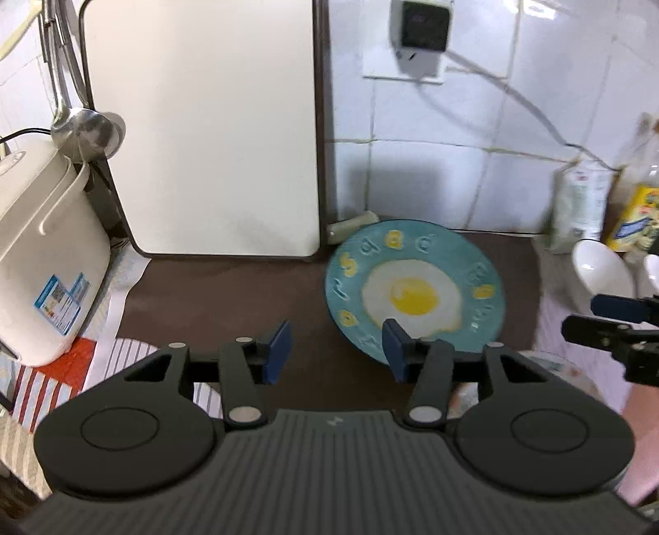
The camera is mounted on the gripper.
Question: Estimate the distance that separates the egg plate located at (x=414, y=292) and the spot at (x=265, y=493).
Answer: 12.3 inches

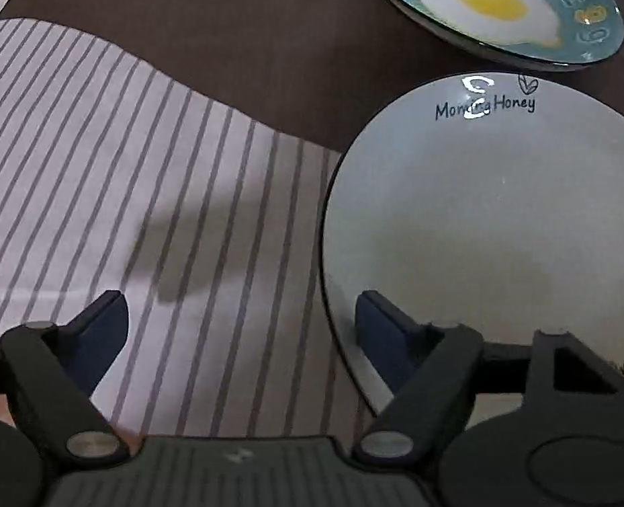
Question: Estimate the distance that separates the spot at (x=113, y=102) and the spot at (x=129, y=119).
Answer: 0.7 inches

